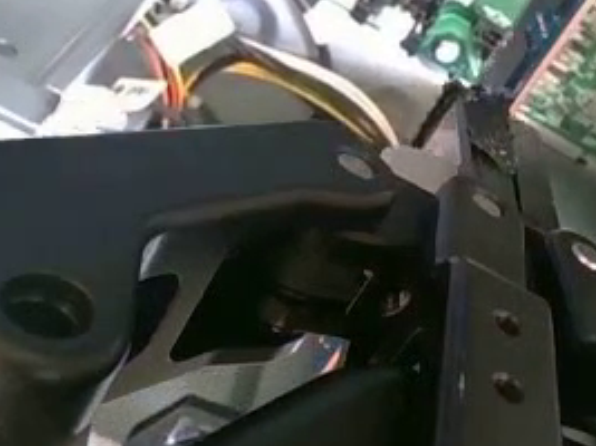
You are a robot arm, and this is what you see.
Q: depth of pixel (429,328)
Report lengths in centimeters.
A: Close to 9.2 cm.
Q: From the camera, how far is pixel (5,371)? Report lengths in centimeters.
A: That's 6.9 cm.
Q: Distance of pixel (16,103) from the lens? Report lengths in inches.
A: Maybe 7.6 in.
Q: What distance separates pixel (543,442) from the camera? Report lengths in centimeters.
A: I'd estimate 7.6 cm.
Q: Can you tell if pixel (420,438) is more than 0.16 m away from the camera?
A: No.
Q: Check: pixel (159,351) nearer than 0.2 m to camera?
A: Yes.
